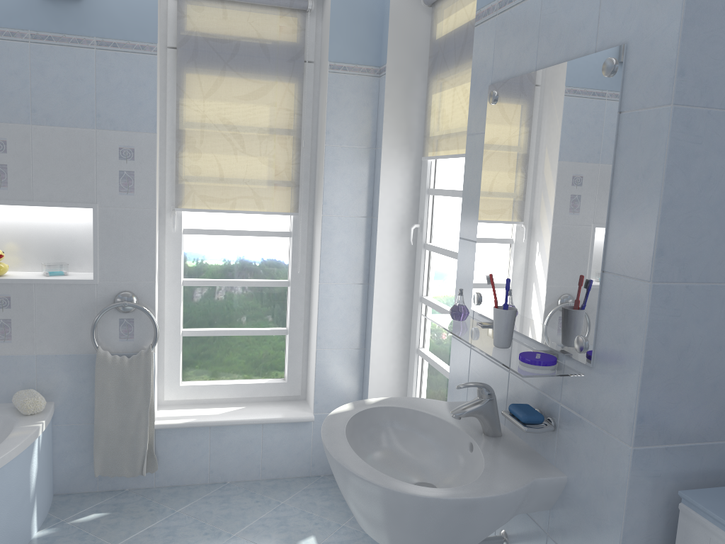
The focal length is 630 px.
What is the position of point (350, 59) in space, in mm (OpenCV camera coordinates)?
(-55, -998, 2955)

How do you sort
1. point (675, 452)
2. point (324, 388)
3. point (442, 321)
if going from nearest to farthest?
point (675, 452), point (442, 321), point (324, 388)

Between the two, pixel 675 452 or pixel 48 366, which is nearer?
pixel 675 452

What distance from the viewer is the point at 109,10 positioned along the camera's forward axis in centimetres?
266

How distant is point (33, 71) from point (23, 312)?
3.37 ft

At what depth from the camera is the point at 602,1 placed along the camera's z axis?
4.47ft

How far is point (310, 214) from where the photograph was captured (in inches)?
127

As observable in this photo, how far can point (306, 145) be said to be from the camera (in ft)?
10.3

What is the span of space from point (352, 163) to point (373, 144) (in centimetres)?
14

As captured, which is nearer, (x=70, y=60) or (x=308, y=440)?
(x=70, y=60)

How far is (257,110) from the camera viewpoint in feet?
9.99

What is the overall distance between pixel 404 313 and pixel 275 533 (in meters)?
1.16

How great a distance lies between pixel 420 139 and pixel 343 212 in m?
0.51

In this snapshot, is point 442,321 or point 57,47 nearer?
point 442,321

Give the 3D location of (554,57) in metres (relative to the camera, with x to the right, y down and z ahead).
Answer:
(0.47, -0.53, 1.54)

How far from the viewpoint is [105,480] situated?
295 cm

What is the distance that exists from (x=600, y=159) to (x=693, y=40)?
289 mm

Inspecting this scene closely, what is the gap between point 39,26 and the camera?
2.61 meters

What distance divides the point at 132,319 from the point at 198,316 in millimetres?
359

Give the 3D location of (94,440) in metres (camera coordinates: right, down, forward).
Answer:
(-1.22, 0.77, 2.85)

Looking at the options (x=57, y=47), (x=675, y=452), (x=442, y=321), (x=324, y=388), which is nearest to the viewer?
(x=675, y=452)

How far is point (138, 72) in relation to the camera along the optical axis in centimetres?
273

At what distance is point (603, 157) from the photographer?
1342 mm
